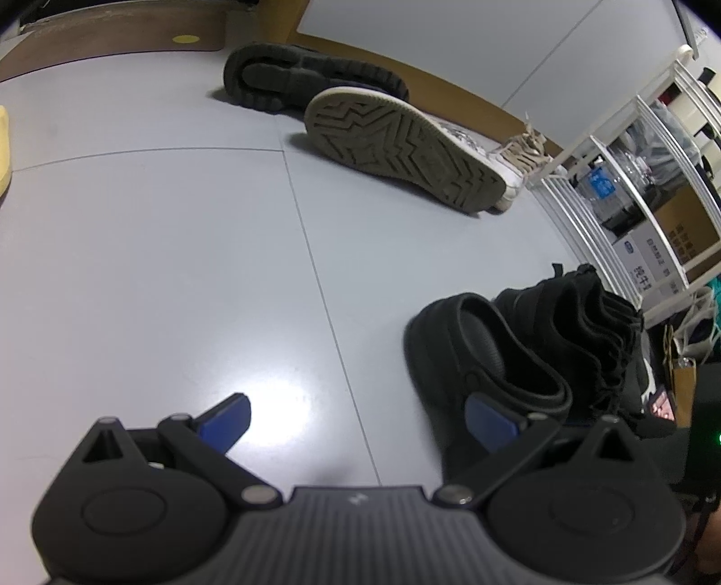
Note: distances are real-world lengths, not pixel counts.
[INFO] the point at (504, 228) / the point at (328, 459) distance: 46 cm
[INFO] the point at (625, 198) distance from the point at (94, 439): 120 cm
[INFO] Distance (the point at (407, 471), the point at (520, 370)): 14 cm
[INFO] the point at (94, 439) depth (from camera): 7 cm
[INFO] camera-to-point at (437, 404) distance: 28 cm
